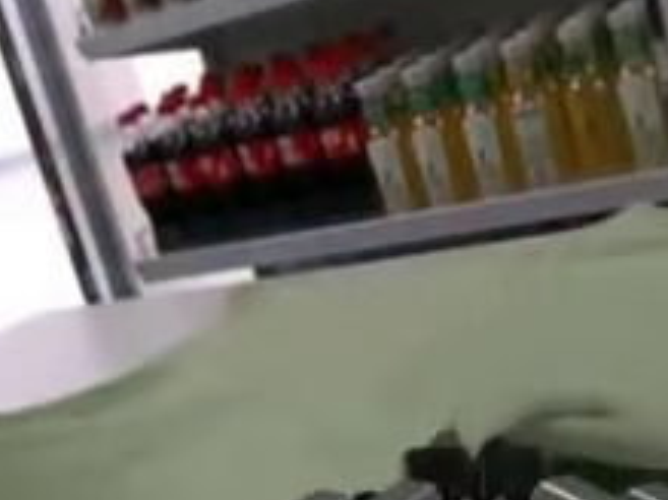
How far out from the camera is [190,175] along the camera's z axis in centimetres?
158.1

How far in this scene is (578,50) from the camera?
1248 mm

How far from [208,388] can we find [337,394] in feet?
0.367

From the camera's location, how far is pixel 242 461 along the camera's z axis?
54.8 centimetres

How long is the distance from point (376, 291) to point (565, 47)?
0.632 metres

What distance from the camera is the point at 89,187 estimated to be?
8.460ft

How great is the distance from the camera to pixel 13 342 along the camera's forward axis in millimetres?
1011

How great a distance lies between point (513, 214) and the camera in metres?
1.314

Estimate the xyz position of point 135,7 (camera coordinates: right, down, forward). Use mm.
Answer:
(-298, -371, 1586)

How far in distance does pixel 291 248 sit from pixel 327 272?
0.656 metres

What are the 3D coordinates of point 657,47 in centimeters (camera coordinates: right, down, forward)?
(35.8, -22.5, 108.5)

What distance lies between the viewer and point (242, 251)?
1.555 meters

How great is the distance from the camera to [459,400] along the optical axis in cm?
52.3

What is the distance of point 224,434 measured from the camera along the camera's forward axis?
23.30 inches

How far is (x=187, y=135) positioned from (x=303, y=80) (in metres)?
0.213

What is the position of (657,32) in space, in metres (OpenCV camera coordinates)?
(0.356, -0.240, 1.076)

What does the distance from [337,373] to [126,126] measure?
43.94 inches
